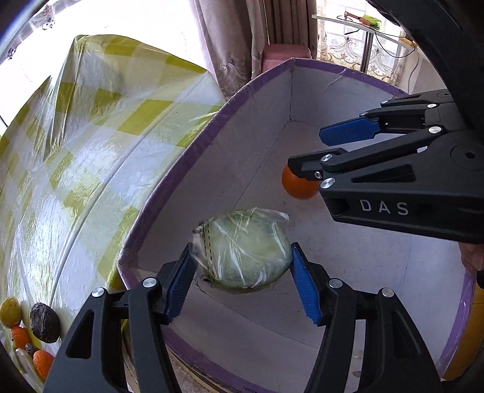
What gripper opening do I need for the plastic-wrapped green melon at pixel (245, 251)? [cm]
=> The plastic-wrapped green melon at pixel (245, 251) has a width of 6.0 centimetres.
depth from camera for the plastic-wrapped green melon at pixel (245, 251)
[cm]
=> Relative to the camera, the plastic-wrapped green melon at pixel (245, 251) sits at a depth of 10.7 centimetres.
